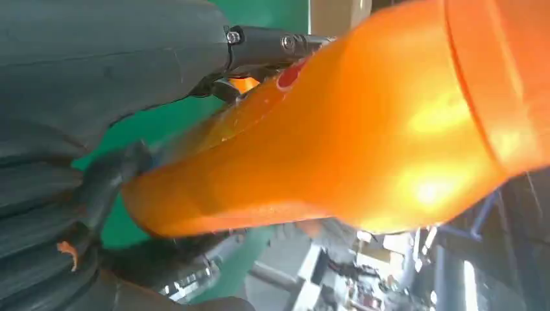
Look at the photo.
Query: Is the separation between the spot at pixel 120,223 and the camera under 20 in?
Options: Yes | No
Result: Yes
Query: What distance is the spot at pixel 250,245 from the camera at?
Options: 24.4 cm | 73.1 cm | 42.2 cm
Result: 73.1 cm
